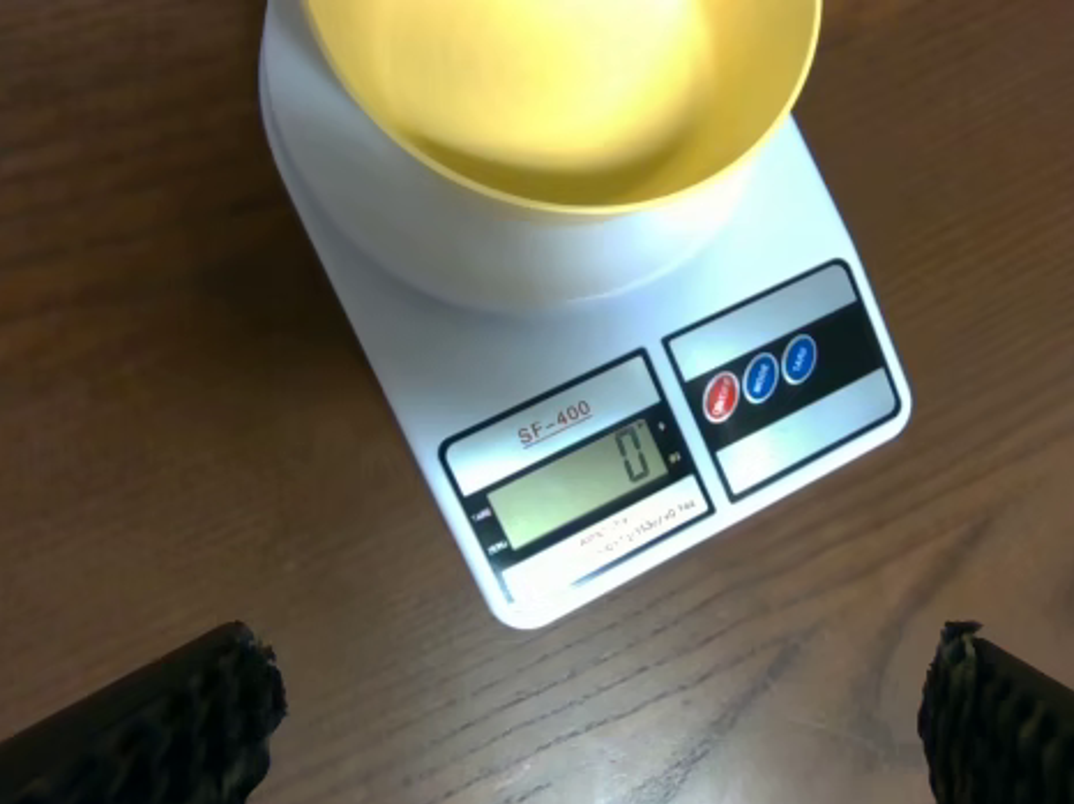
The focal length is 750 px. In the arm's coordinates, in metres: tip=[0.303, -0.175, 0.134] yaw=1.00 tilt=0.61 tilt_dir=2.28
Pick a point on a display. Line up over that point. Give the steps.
Display: pixel (616, 464)
Where the gripper would land: (521, 585)
Error right in the image: about 0.027 m
Error up in the image: about 0.035 m
Image right, in the arm's axes = (cos(yaw), sin(yaw)) = (cos(1.00), sin(1.00)) = (0.540, 0.841)
Image up, in the arm's axes = (-sin(yaw), cos(yaw)) = (-0.841, 0.540)
Move = error right * image right + error up * image up = 0.027 * (0.540, 0.841) + 0.035 * (-0.841, 0.540) = (-0.015, 0.042) m
New position = tip + move = (0.303, -0.175) + (-0.015, 0.042) = (0.288, -0.133) m
Length of the move = sqrt((-0.015)^2 + 0.042^2) = 0.045 m
Already lined up (within 0.02 m)? 0.045 >= 0.02, so no
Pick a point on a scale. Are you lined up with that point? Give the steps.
Scale: pixel (637, 367)
Where the gripper would land: (521, 585)
Error right in the image: about 0.033 m
Error up in the image: about 0.064 m
Image right, in the arm's axes = (cos(yaw), sin(yaw)) = (cos(1.00), sin(1.00)) = (0.540, 0.841)
Image up, in the arm's axes = (-sin(yaw), cos(yaw)) = (-0.841, 0.540)
Move = error right * image right + error up * image up = 0.033 * (0.540, 0.841) + 0.064 * (-0.841, 0.540) = (-0.036, 0.062) m
New position = tip + move = (0.303, -0.175) + (-0.036, 0.062) = (0.267, -0.113) m
Length of the move = sqrt((-0.036)^2 + 0.062^2) = 0.072 m
Lined up (within 0.02 m)? 0.072 >= 0.02, so no
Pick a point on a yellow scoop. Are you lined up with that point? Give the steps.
Yellow scoop: pixel (581, 104)
Where the gripper would land: (521, 585)
Error right in the image: about 0.011 m
Error up in the image: about 0.133 m
Image right, in the arm's axes = (cos(yaw), sin(yaw)) = (cos(1.00), sin(1.00)) = (0.540, 0.841)
Image up, in the arm's axes = (-sin(yaw), cos(yaw)) = (-0.841, 0.540)
Move = error right * image right + error up * image up = 0.011 * (0.540, 0.841) + 0.133 * (-0.841, 0.540) = (-0.106, 0.081) m
New position = tip + move = (0.303, -0.175) + (-0.106, 0.081) = (0.197, -0.094) m
Length of the move = sqrt((-0.106)^2 + 0.081^2) = 0.133 m
Lined up (within 0.02 m)? 0.133 >= 0.02, so no
